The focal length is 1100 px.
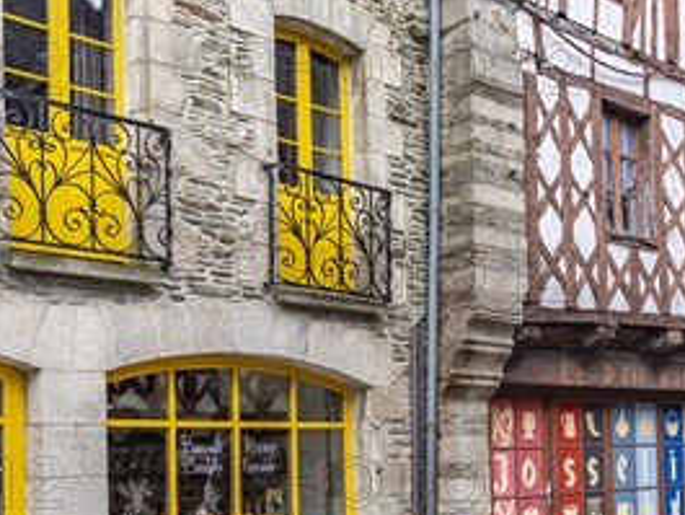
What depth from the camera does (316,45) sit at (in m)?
8.84

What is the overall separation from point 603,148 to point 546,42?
3.92 ft

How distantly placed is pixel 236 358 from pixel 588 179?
3.98m

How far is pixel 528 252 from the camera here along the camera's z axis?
9447 mm

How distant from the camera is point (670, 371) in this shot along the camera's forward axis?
11005 millimetres

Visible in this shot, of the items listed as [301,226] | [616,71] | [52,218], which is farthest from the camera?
[616,71]

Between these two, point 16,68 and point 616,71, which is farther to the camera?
point 616,71

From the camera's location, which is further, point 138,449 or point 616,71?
point 616,71

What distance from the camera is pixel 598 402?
35.2ft

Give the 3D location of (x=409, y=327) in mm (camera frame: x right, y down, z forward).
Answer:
(543, 562, 8860)

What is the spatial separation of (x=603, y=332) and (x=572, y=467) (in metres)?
1.49

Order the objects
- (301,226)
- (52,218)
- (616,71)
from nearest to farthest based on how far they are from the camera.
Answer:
(52,218)
(301,226)
(616,71)

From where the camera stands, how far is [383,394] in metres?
8.59

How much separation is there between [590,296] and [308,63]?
328cm

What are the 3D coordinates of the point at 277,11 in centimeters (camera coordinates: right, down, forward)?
(-45, -178, 832)

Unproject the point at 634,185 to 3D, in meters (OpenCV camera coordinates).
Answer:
(2.87, -0.72, 10.69)

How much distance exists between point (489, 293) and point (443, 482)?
5.20ft

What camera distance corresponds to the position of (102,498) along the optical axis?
22.7 feet

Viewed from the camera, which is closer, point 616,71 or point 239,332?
point 239,332

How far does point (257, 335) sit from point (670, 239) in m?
4.88

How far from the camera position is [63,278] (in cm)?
689

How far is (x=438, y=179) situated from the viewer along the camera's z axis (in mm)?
9124

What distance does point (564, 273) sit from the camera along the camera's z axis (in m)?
9.67
